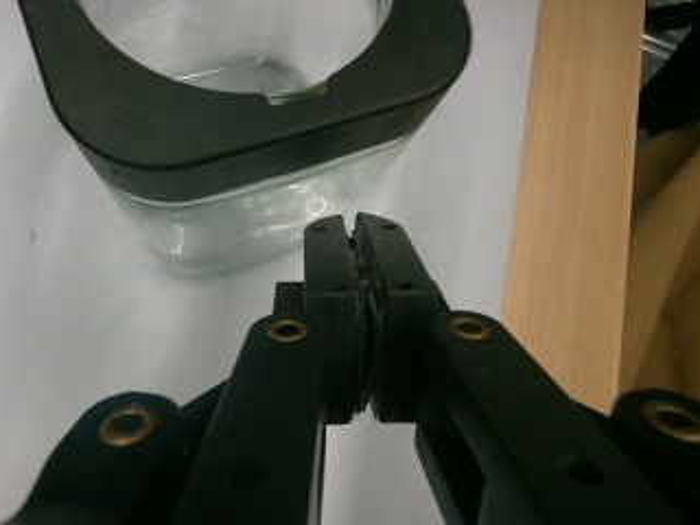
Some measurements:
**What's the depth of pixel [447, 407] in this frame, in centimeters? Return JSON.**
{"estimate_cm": 7.6}

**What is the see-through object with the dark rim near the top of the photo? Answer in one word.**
Container

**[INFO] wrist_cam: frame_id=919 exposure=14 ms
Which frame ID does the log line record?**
The log line records frame ID 919.

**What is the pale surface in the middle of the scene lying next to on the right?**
It is next to a strip of light brown wood.

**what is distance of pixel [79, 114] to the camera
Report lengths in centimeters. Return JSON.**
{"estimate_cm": 6.6}

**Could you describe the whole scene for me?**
A black gripper with its two jaws nearly closed reaches in from the bottom of the view over a white surface. Beyond it stands a clear container with a thick black rim that has a round opening. A strip of light wood runs down the right side, with brown and dark items past it.

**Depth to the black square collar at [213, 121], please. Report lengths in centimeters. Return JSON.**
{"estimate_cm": 7.1}

